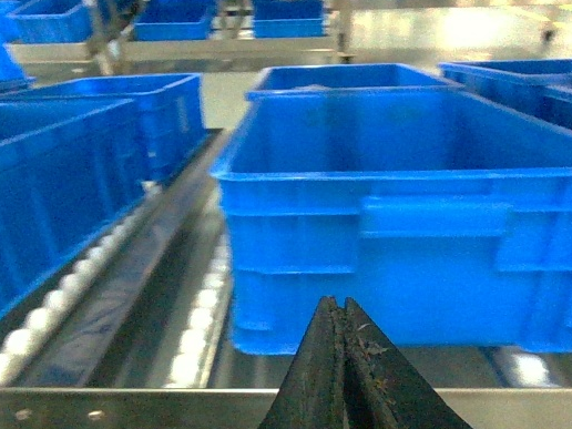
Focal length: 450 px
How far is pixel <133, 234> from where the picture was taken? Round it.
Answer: I'd say 0.64 m.
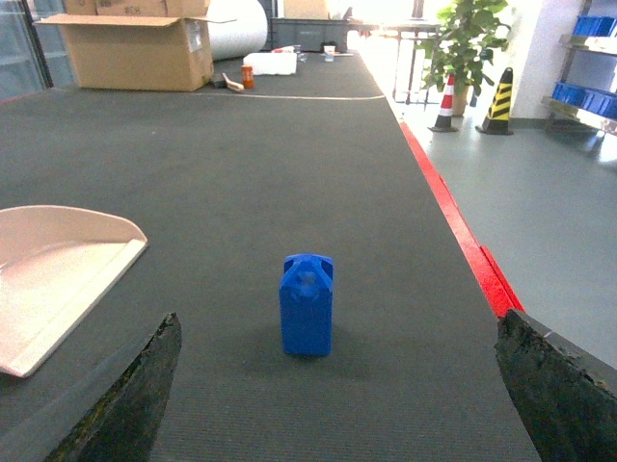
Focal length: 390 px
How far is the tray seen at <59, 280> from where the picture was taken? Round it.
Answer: I'd say 0.44 m.
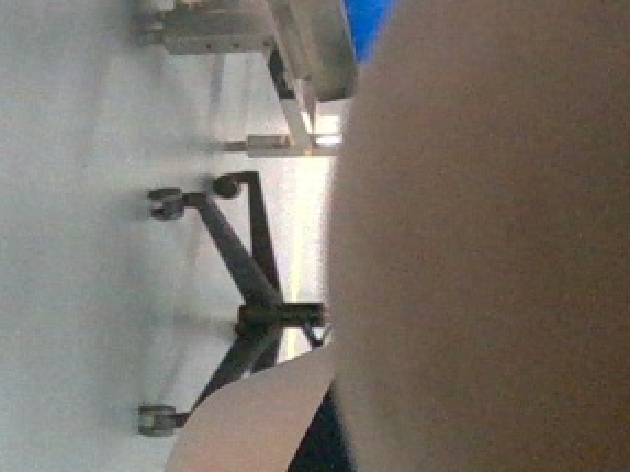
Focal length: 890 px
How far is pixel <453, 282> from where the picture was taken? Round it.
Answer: I'd say 0.06 m.
